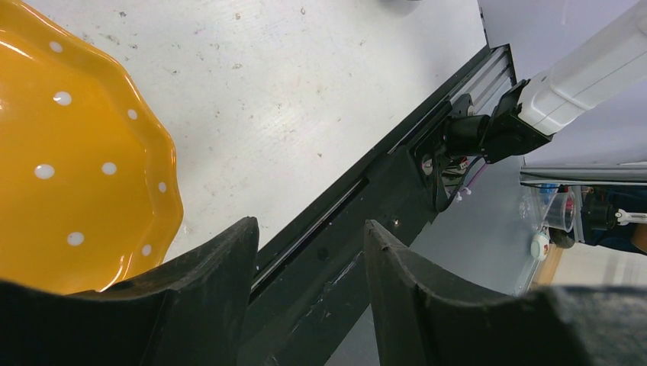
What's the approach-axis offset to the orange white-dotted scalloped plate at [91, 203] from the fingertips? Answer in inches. 1.2
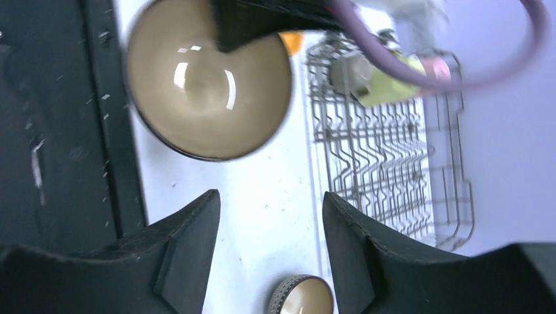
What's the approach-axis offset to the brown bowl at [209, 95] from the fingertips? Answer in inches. 5.2
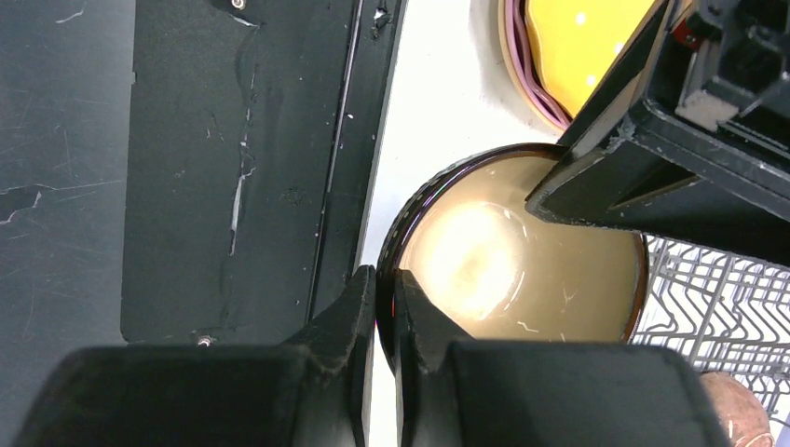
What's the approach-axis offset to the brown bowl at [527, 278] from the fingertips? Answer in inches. 0.6
